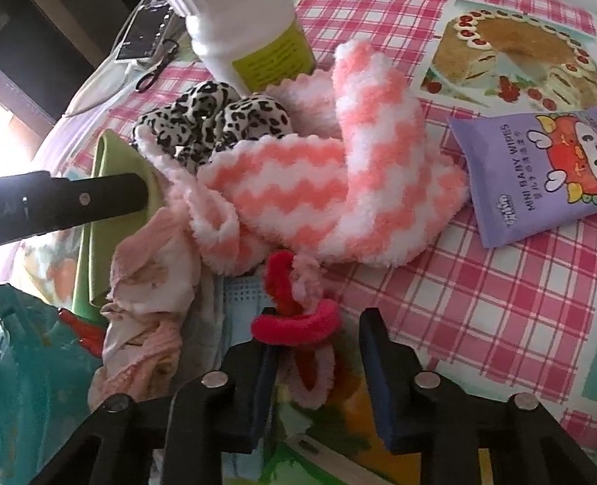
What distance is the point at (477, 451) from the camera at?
5 centimeters

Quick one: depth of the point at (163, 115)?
15 centimeters

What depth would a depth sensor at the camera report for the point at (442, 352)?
11 centimeters

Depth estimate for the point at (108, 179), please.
12 centimeters

